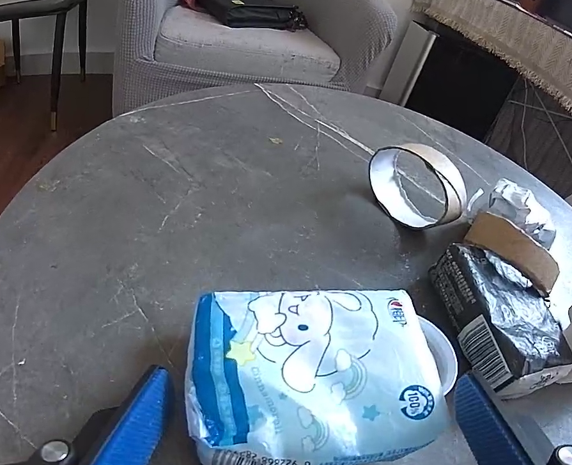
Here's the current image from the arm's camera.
I need to know if the spot at pixel (431, 82) is closer than 230 cm to the camera.
yes
Seen from the camera, which is farther off, the tissue pack near (316, 379) or the spot at pixel (388, 31)?
the spot at pixel (388, 31)
What is the distance between the camera and the spot at pixel (203, 11)?
105.3 cm
Determine whether the spot at pixel (309, 352) or the spot at pixel (367, 65) is closer to the camera.
the spot at pixel (309, 352)
Distance from camera: which is greater, the spot at pixel (447, 140) or the spot at pixel (310, 1)?
the spot at pixel (310, 1)
